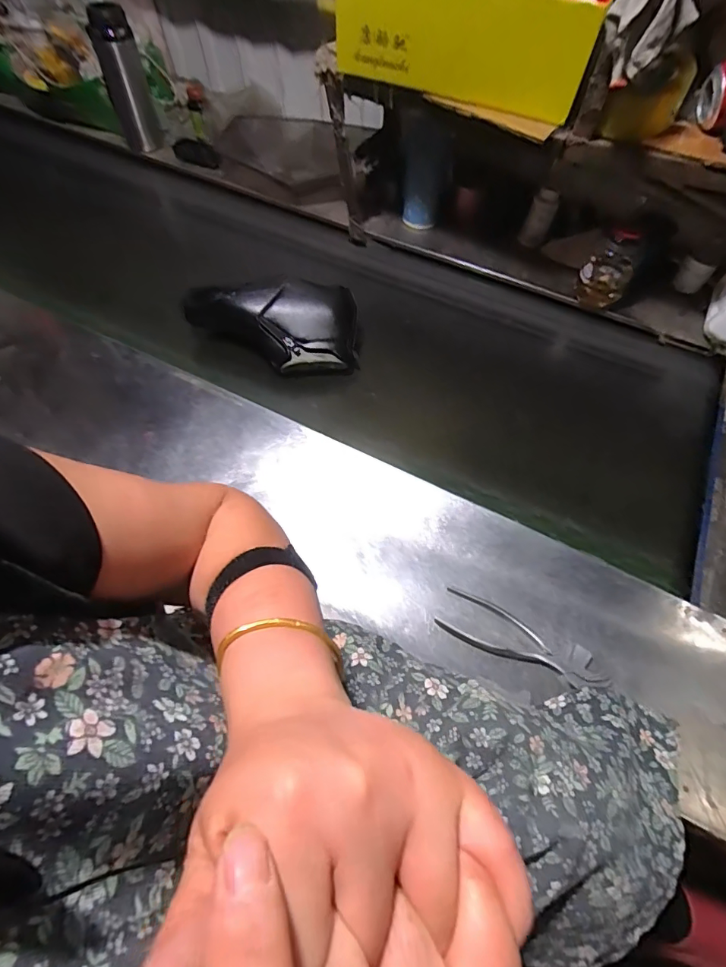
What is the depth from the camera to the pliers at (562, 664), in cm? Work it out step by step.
Edge pixels: (437, 617), (594, 686)
Actual size across the view: about 19.6 cm
Size in the image = sqrt((594 - 437)^2 + (686 - 617)^2) = 171 px
Focal length: about 460 px
Distance from the camera = focal length * actual size / size in the image = 460 * 19.6 / 171 = 52.7 cm
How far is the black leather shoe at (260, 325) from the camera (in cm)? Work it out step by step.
Edge pixels: (184, 316), (357, 317)
Actual size across the view: about 28.0 cm
Size in the image = sqrt((357 - 184)^2 + (317 - 316)^2) = 173 px
Distance from the camera = focal length * actual size / size in the image = 460 * 28.0 / 173 = 74.5 cm
